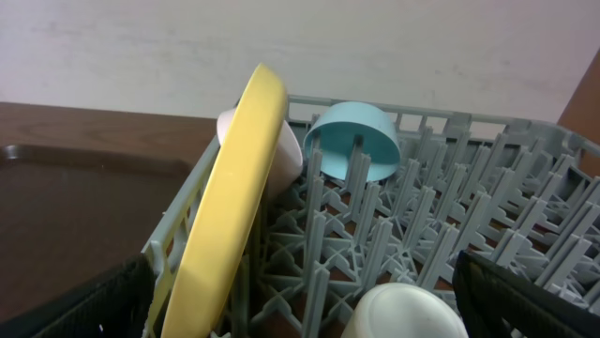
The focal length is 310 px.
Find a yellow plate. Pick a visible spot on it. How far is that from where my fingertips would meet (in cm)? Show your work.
Where the fingertips would meet: pixel (296, 279), depth ≈ 9.5 cm
Yellow plate: pixel (234, 207), depth ≈ 12.0 cm
Ahead = object depth - fingertip depth = 12.0 - 9.5 = 2.5 cm
Right of the fingertips ≈ -2.4 cm
Down from the fingertips ≈ -1.9 cm
Total distance = sqrt(ahead^2 + right^2 + down^2) = sqrt(2.5^2 + (-2.4)^2 + (-1.9)^2) = 4.0 cm
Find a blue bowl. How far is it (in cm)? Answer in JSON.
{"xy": [348, 141], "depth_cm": 40.7}
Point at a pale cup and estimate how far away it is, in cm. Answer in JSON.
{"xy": [403, 314], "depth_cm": 15.2}
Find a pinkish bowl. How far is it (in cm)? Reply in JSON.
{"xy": [286, 149], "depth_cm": 33.1}
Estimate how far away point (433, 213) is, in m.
0.376
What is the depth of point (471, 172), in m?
0.429
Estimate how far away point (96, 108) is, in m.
0.594
